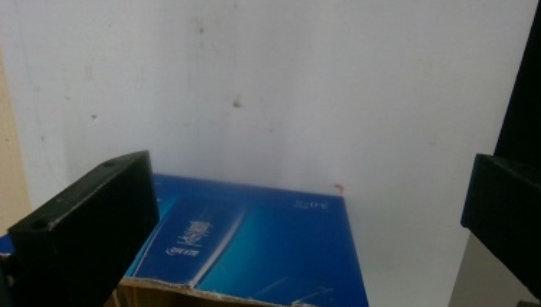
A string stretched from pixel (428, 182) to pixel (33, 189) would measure 44 centimeters.
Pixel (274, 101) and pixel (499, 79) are 21 centimeters apart.
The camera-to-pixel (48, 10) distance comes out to 30 centimeters.
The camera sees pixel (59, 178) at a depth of 35 centimeters.
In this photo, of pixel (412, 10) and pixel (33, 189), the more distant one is pixel (33, 189).
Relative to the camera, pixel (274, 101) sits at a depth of 30 centimeters.
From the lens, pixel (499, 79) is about 28 centimeters away.
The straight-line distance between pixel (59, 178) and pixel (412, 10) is 40 centimeters.
